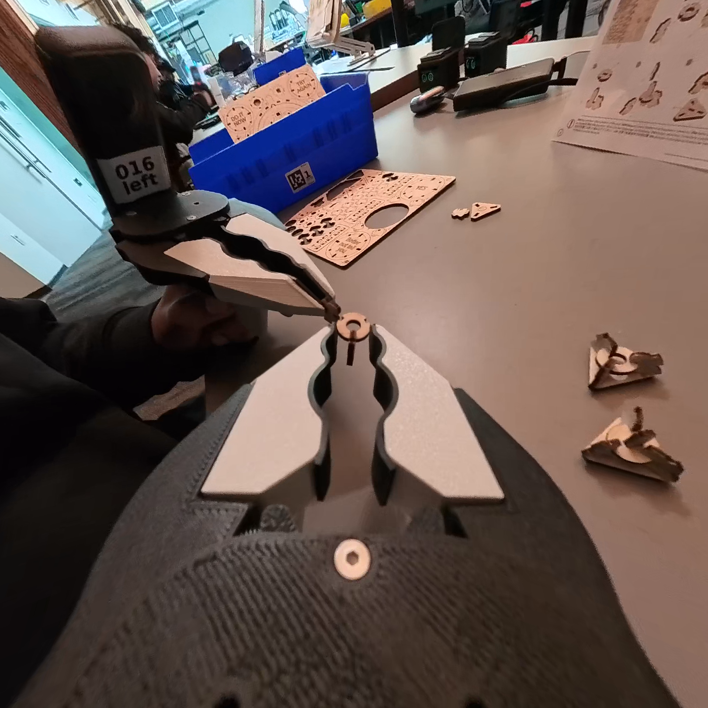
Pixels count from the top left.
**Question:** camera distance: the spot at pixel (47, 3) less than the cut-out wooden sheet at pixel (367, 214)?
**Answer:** No.

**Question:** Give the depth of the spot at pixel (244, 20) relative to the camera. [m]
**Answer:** Close to 4.399 metres.

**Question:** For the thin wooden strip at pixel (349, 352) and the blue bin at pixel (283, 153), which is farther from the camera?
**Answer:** The farther one is the blue bin.

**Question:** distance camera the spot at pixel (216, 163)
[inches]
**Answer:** Roughly 15.5 inches.

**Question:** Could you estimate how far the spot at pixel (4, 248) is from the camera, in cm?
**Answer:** About 288.9 centimetres from the camera.

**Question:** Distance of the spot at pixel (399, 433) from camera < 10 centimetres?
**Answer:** Yes.

